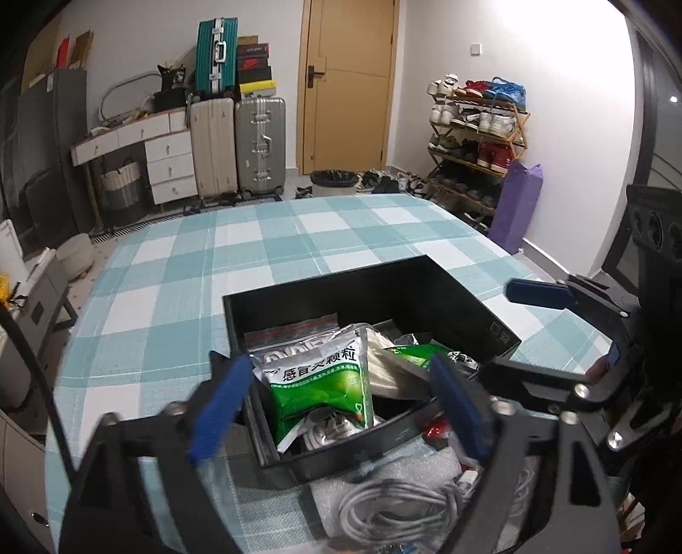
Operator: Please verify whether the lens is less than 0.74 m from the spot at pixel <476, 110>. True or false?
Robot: false
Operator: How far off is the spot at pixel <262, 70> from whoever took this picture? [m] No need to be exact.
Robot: Looks like 1.31 m.
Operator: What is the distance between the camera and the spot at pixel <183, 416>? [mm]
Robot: It's about 61 mm away.
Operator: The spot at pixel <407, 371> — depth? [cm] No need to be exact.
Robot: 16 cm, roughly.
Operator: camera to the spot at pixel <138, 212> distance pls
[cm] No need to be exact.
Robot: 144 cm from the camera.
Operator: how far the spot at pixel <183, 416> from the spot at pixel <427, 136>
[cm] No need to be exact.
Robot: Approximately 240 cm.
